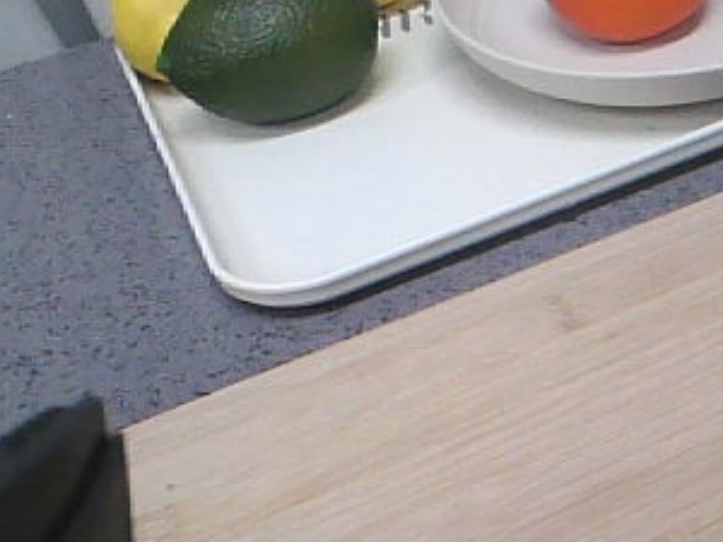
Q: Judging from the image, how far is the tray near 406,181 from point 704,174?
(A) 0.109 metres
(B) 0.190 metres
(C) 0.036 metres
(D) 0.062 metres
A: A
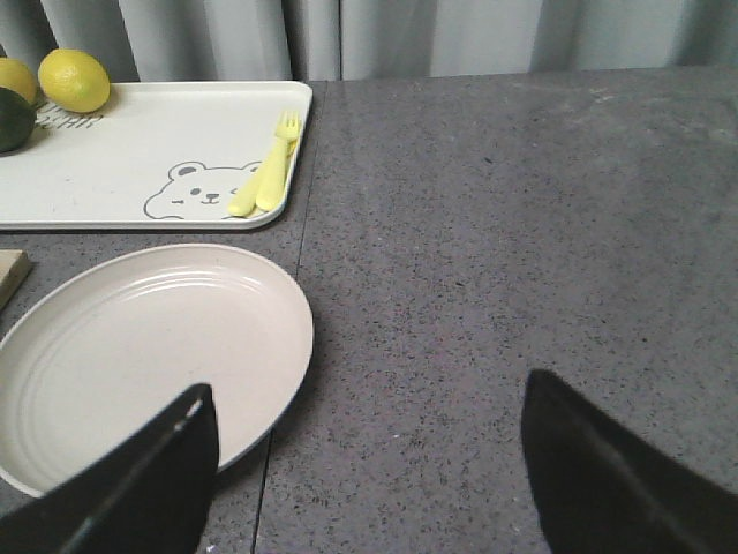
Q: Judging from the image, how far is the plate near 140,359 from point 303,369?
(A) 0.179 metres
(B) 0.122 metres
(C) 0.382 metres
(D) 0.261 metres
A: B
